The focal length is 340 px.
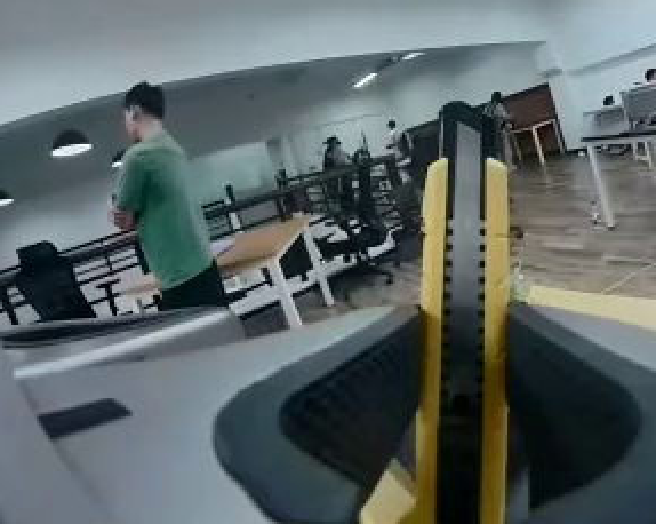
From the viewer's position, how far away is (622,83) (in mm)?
3275

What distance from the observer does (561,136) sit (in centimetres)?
456.1

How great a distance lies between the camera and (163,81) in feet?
8.839

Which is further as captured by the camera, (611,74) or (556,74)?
(556,74)

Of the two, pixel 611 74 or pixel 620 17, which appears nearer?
pixel 620 17

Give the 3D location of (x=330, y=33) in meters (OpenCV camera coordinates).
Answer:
(-0.119, -2.227, 3.061)

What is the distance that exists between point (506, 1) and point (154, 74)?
15.335 feet

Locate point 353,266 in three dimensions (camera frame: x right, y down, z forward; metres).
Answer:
(0.229, 0.045, 3.377)

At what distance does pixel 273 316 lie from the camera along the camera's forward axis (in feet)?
10.289

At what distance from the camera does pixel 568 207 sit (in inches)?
107.92

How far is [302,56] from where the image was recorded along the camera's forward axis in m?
3.019

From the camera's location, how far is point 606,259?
1700 mm

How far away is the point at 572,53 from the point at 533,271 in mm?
4360

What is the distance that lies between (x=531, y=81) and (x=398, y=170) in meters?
3.157

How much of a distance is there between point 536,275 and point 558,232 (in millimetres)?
708

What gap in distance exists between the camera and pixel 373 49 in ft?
10.589

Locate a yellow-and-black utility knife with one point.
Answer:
[460, 314]

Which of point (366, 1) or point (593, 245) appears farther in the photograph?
point (366, 1)
